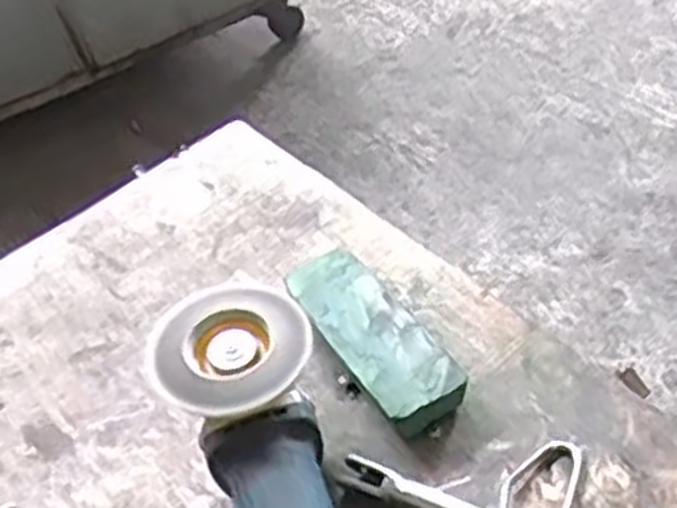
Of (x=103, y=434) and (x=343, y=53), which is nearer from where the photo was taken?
(x=103, y=434)

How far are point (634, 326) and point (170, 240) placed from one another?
681 millimetres

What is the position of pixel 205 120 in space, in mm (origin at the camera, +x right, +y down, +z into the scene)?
(-231, -240, 1757)

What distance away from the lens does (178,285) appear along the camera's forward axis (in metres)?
0.82

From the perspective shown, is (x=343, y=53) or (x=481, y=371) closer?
(x=481, y=371)

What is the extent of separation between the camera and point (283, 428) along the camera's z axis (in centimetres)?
60.6

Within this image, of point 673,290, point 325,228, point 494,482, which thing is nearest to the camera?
point 494,482

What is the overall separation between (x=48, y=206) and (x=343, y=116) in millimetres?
510

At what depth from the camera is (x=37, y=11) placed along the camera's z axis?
1662mm

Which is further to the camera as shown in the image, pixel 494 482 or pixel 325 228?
pixel 325 228

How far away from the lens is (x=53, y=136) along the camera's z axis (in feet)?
5.95

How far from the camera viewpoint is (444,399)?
66.4 centimetres

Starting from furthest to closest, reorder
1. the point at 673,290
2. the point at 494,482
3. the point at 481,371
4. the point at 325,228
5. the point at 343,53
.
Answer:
the point at 343,53, the point at 673,290, the point at 325,228, the point at 481,371, the point at 494,482

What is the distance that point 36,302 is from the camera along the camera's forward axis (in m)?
0.83

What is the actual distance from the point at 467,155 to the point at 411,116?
0.516 feet

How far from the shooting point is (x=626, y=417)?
0.64 meters

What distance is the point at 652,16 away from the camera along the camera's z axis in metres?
1.80

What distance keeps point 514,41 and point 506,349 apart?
124.3 cm

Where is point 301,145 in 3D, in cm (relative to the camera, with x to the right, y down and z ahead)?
(-5.8, -18.8, 166.0)

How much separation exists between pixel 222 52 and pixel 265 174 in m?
1.12

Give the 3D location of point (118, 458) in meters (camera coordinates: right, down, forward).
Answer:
(-0.154, 0.148, 0.702)

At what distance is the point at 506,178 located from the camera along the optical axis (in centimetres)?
150.7

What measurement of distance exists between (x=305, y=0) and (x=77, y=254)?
1.32 metres
